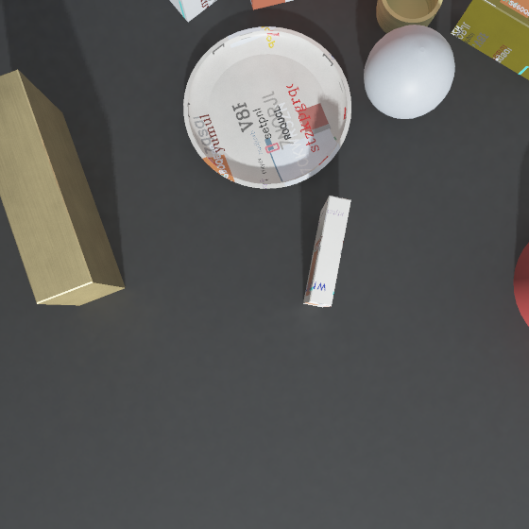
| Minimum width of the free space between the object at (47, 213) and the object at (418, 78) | 23.3cm |
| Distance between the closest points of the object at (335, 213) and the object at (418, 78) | 8.1cm |
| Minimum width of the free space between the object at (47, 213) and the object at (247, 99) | 9.1cm |
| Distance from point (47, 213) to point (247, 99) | 18.4cm |
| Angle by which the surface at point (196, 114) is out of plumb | 66 deg |
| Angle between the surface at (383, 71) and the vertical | 39 deg |
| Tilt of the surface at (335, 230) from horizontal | 0 deg |
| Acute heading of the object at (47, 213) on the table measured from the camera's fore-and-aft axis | 19 deg |
